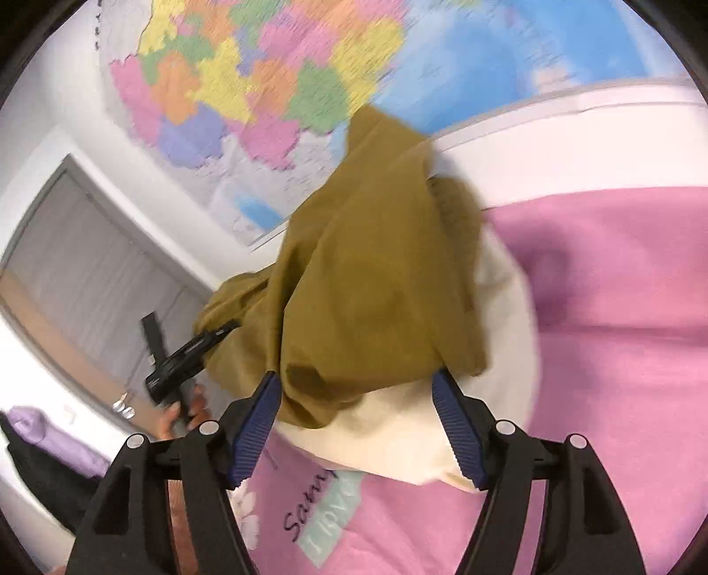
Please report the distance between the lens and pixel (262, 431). The depth is 87 mm.
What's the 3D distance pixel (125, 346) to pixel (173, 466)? They're about 1427 mm apart.
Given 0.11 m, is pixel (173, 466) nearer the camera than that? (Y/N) Y
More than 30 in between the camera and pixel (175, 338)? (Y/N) Y
